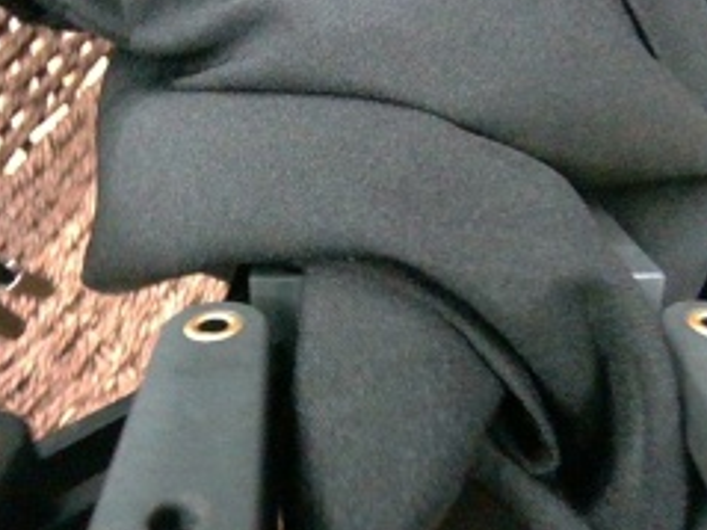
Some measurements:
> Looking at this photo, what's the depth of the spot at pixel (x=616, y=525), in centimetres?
7 cm
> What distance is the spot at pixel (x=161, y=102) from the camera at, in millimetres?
88 mm
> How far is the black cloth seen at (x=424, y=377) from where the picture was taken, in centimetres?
7 cm
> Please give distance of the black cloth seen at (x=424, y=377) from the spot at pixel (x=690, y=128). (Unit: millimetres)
54 mm
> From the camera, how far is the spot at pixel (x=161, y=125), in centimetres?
9 cm
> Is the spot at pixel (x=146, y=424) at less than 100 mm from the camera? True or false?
True
